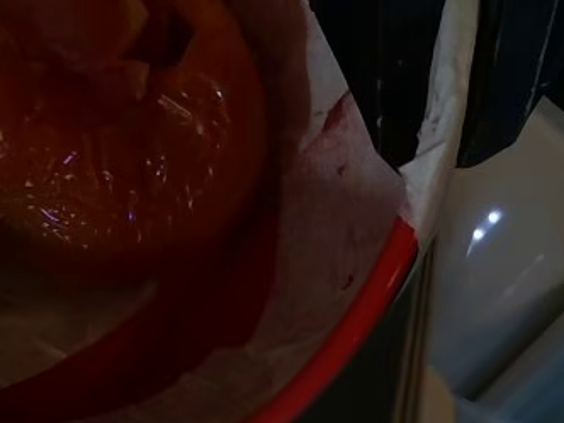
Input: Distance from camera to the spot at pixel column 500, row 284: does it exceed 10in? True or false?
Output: true
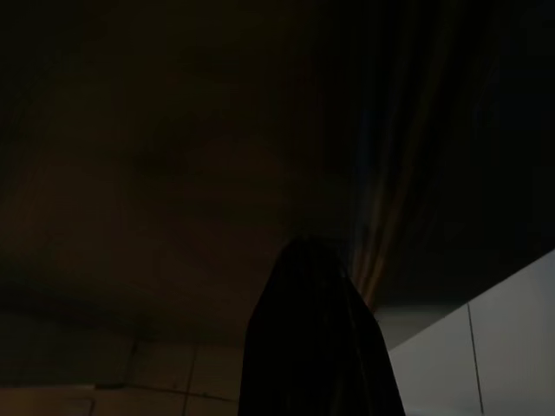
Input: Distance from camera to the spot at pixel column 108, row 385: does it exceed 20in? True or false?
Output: true
